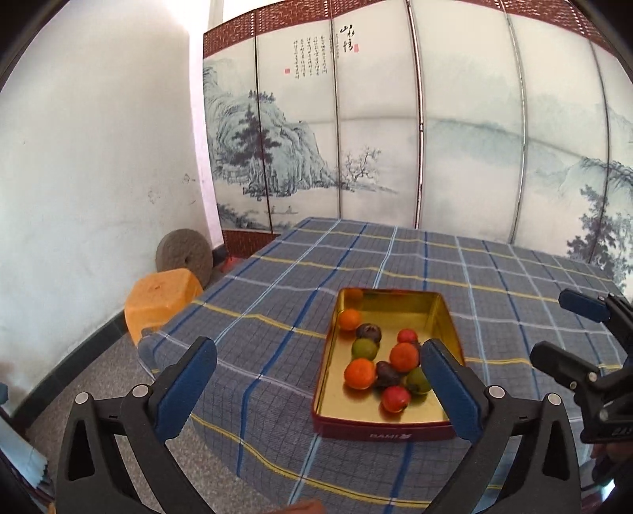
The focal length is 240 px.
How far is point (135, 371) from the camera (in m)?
0.95
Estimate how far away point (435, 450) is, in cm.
18.8
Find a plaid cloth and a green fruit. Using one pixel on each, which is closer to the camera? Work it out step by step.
Plaid cloth: at (267, 314), depth: about 41.0 cm
Green fruit: at (363, 348), depth: about 30.4 cm
Compare the depths: 30.4 < 41.0
Closer: green fruit
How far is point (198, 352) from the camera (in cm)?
8.9
